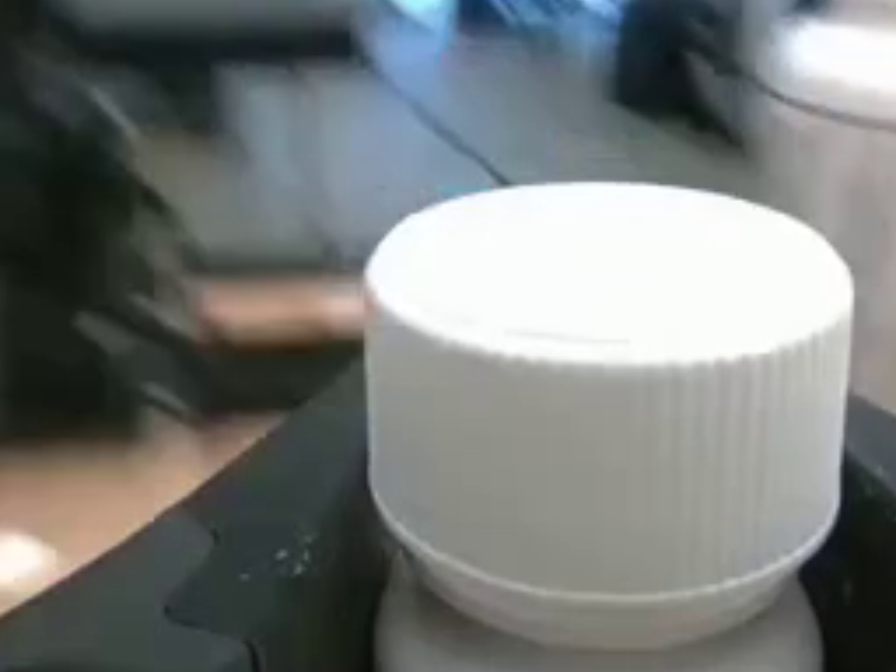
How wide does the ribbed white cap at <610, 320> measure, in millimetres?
About 31 millimetres across.

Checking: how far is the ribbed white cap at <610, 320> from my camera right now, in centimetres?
The ribbed white cap at <610, 320> sits about 7.1 centimetres away.

